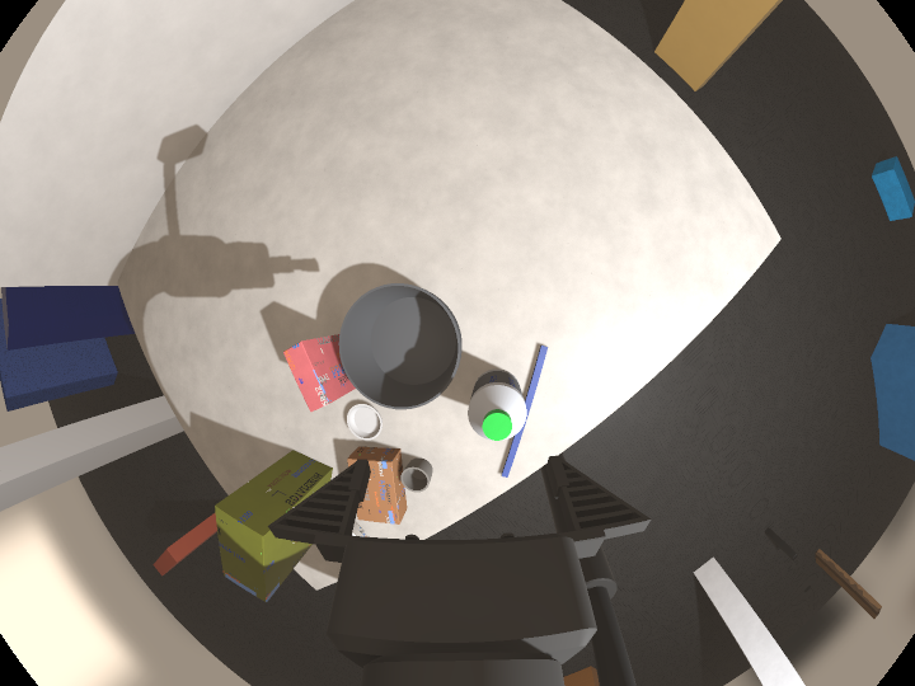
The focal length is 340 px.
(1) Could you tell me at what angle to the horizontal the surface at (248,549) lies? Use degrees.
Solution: approximately 0 deg
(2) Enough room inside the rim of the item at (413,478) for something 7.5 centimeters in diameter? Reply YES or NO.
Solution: NO
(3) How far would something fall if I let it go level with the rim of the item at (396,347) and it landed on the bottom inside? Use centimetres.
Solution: approximately 7.7 centimeters
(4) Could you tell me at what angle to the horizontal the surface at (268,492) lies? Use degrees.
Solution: approximately 90 deg
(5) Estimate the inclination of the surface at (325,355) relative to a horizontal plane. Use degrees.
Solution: approximately 90 deg
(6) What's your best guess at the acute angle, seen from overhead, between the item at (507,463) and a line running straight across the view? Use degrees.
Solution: approximately 76 deg
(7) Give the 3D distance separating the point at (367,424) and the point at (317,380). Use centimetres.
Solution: approximately 15.8 centimeters
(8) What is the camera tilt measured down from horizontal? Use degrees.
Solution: approximately 81 deg
